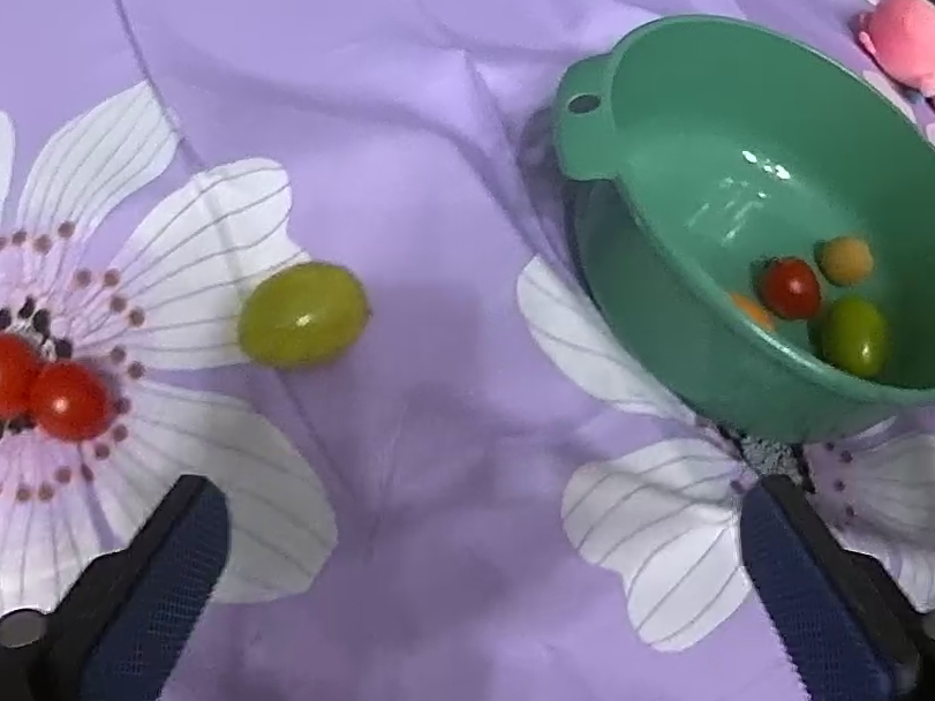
Q1. Is the green fruit located at (303, 311) narrower than a width of 2 cm?
A1. no

Q2. For the green fruit located at (303, 311), the stationary target, which direction must the green bowl located at (587, 107) be moved horizontally in the image?
A2. left

Q3. In the image, should the green bowl located at (587, 107) move up or down to reach the green fruit located at (303, 311)?
A3. down

